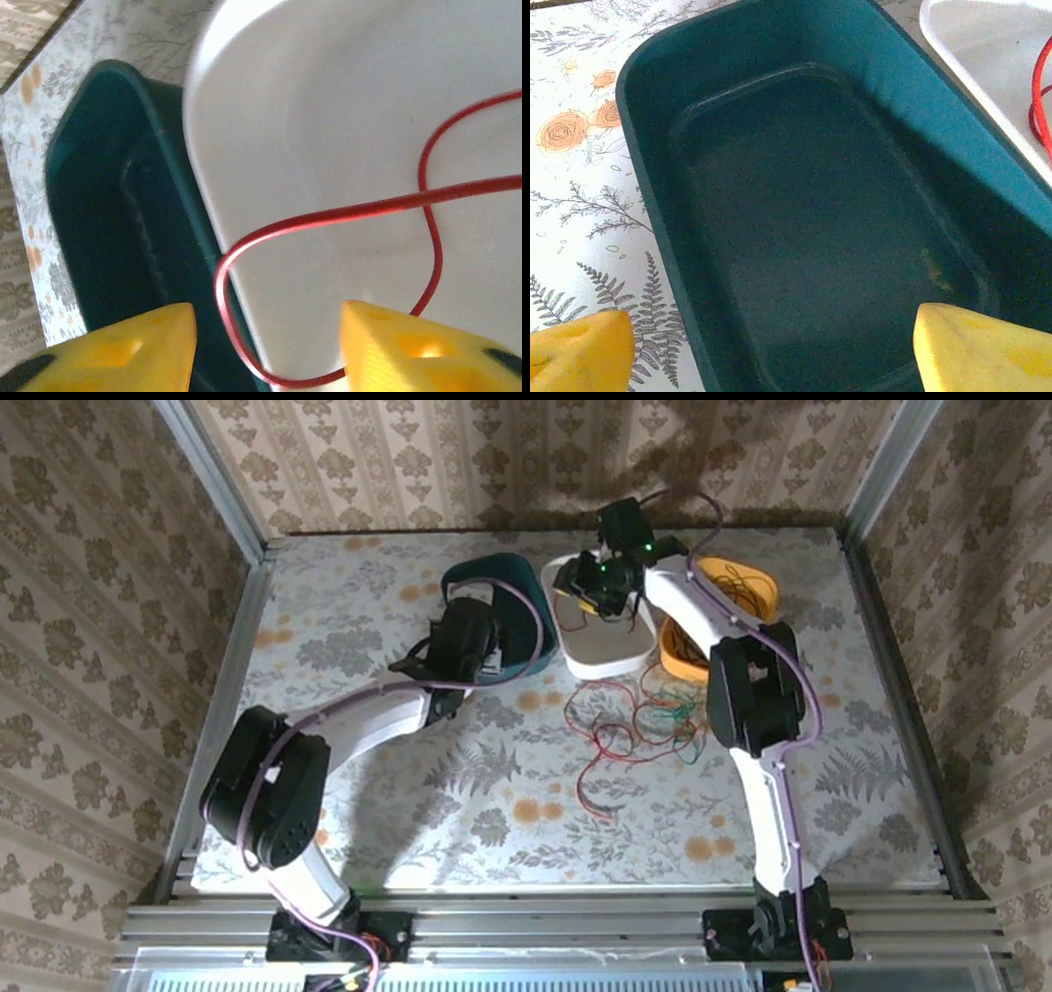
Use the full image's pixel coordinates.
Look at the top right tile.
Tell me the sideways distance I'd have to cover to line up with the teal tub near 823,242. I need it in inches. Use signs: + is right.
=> +1.2
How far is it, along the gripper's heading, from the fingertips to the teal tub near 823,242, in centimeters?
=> 12.5
